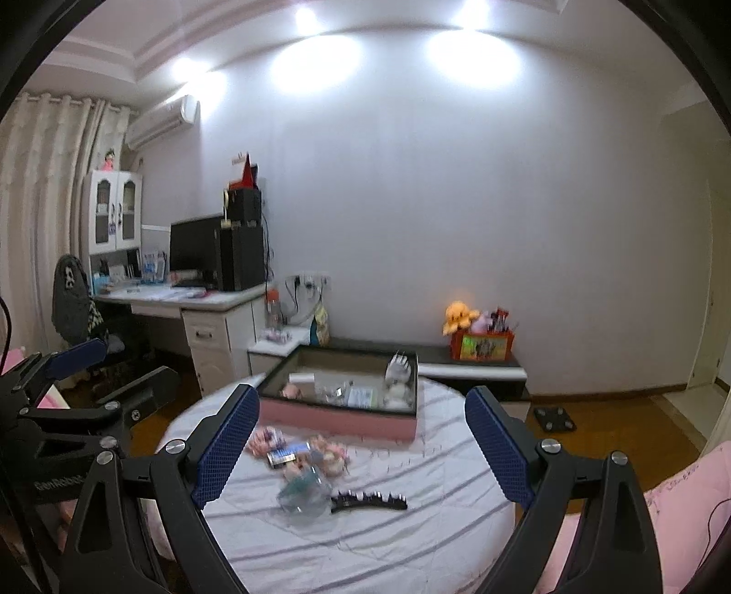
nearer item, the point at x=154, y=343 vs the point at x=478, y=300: The point at x=478, y=300.
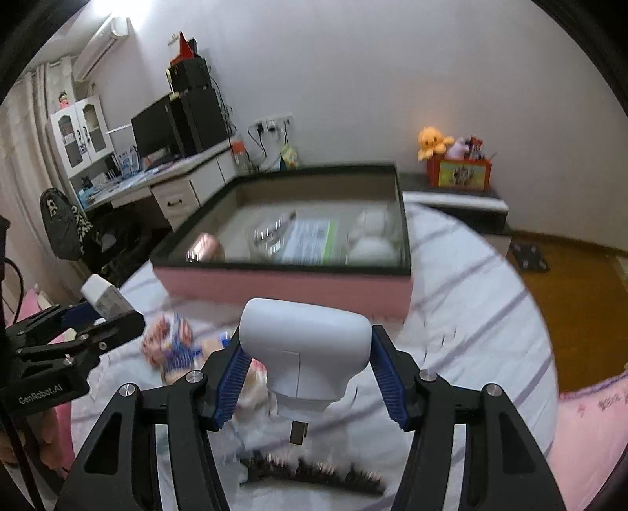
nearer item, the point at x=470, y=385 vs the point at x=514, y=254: The point at x=470, y=385.
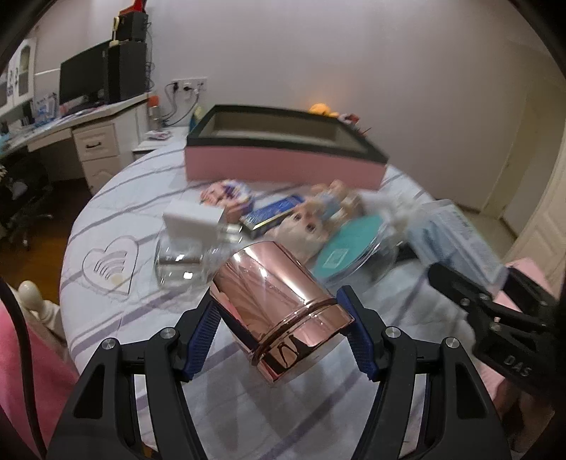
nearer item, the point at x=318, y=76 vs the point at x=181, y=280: The point at x=181, y=280.
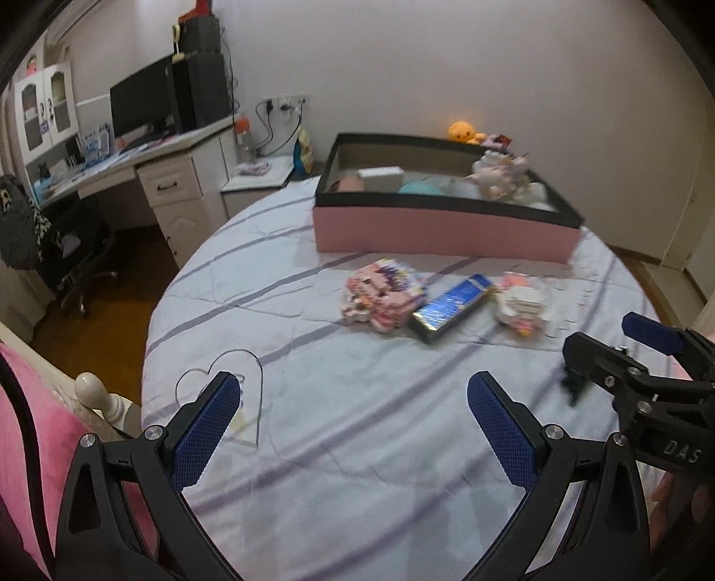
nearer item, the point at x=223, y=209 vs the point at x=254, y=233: The point at x=254, y=233.
